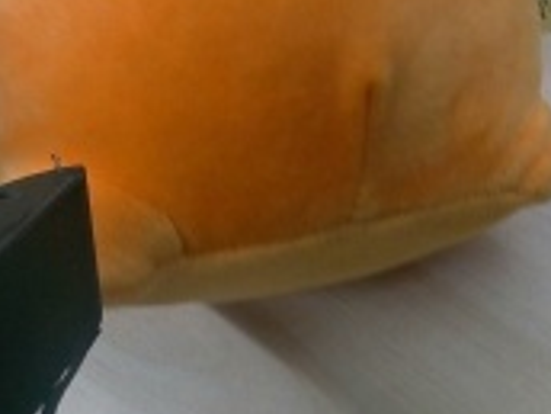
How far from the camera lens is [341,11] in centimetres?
11.1

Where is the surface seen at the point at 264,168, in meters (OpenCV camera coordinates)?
(-0.001, -0.007, 0.120)

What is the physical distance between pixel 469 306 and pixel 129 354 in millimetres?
87

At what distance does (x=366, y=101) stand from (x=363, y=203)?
0.82 inches

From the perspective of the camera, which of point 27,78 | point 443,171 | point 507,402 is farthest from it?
point 507,402

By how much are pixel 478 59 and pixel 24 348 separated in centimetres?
8.9

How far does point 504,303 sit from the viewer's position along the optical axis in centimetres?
17.5

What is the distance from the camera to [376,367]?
0.175 m

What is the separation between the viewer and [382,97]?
4.63 inches

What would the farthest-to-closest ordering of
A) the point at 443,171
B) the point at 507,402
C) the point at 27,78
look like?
the point at 507,402 → the point at 443,171 → the point at 27,78

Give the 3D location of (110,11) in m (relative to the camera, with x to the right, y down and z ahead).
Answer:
(-0.025, -0.030, 0.110)

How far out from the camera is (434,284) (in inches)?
7.10

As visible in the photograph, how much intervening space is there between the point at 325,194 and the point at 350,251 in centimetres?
1.8

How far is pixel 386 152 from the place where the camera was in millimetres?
124

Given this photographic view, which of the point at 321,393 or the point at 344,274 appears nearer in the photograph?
the point at 344,274

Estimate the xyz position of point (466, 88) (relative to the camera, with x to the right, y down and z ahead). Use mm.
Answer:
(35, -22, 124)

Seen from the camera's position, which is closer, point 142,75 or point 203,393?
point 142,75

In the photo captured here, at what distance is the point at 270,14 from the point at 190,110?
2.0 centimetres

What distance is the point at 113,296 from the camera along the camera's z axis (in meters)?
0.116

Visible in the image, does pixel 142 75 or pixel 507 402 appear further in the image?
pixel 507 402

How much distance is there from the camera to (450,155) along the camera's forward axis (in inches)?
5.09

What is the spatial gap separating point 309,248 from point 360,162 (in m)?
0.020

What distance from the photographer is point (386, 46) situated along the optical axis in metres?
0.115
